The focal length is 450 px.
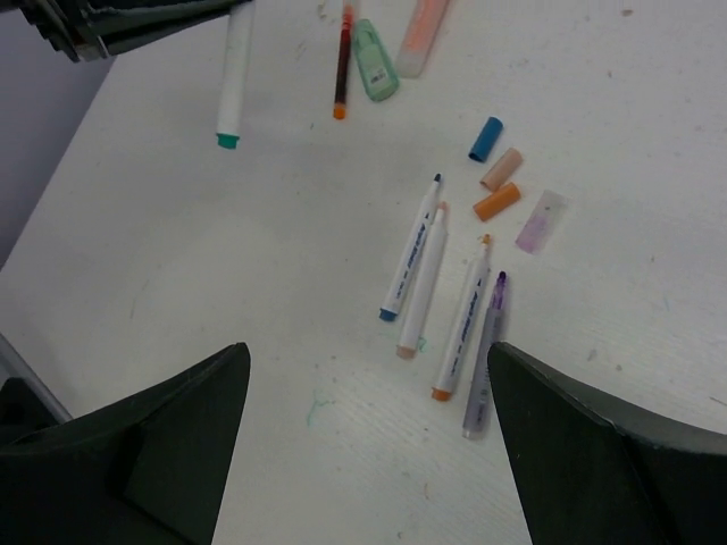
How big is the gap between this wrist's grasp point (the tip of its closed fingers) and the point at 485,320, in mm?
153

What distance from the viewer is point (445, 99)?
0.34 m

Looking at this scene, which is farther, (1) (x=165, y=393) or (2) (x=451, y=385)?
(2) (x=451, y=385)

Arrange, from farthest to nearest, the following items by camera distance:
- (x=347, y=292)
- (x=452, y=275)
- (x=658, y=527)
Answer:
(x=347, y=292) → (x=452, y=275) → (x=658, y=527)

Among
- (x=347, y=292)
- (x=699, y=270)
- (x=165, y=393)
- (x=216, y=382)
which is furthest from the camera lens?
(x=347, y=292)

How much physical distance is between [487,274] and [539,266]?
32 millimetres

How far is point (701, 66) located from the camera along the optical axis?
0.27 meters

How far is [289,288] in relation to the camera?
360mm

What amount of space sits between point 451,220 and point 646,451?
0.26 metres

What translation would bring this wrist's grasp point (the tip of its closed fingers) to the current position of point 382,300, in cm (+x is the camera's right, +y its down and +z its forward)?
(0.8, -0.3, 17.3)

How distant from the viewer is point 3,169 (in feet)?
1.82

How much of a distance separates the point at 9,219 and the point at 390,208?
54.8 cm

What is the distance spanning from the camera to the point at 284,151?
0.40 meters

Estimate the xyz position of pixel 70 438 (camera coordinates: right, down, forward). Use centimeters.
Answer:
(-4.9, 2.6, 7.1)

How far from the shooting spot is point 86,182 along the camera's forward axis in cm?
52.4

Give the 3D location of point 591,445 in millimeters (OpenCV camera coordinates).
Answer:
(40, 30, 81)

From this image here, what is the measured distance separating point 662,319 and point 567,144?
4.93 inches

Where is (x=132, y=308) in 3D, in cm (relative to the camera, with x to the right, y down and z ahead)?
(-23.5, 2.8, 43.4)

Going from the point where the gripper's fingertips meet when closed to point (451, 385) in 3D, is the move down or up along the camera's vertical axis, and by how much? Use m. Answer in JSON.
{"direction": "down", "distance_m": 0.049}

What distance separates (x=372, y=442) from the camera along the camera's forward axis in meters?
0.30

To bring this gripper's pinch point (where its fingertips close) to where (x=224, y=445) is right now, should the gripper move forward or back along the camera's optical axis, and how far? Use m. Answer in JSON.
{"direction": "back", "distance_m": 0.025}

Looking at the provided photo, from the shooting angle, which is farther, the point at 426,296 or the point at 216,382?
the point at 426,296

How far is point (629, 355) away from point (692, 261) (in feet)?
0.21

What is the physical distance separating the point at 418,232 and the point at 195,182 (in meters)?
0.25

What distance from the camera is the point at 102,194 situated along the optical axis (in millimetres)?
504

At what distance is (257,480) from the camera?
329 mm
